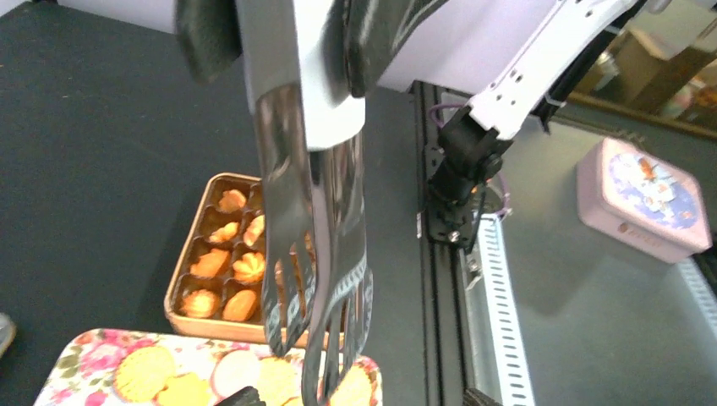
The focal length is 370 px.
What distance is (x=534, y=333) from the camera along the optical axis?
469 millimetres

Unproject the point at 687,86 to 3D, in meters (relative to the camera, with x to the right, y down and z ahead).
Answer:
(2.631, -0.959, 2.936)

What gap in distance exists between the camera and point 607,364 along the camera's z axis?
46.8cm

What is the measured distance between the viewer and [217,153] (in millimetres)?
528

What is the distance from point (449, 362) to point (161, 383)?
0.973 ft

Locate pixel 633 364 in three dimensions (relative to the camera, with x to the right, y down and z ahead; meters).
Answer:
(0.356, 0.208, 0.477)

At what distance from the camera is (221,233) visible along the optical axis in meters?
0.403

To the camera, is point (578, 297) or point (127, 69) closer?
point (578, 297)

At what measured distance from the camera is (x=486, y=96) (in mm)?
448

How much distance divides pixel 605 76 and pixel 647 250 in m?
3.171

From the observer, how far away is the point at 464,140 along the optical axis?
0.471 m

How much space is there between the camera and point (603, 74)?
307.6 cm

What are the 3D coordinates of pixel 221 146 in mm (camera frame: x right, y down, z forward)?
(-204, -86, 538)

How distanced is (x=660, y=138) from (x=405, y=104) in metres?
3.087

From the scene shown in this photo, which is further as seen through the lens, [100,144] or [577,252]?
[577,252]

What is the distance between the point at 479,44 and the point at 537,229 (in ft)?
1.244

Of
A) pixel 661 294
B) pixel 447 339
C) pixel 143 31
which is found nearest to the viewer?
pixel 447 339

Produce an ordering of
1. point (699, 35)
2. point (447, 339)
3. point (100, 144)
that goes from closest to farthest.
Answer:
point (447, 339)
point (100, 144)
point (699, 35)

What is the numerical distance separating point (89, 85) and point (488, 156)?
1.934 feet

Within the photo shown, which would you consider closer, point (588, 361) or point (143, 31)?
point (588, 361)

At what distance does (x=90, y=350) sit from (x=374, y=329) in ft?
0.924

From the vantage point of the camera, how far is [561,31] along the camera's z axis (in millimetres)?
396

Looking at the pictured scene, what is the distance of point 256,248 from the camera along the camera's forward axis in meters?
0.404
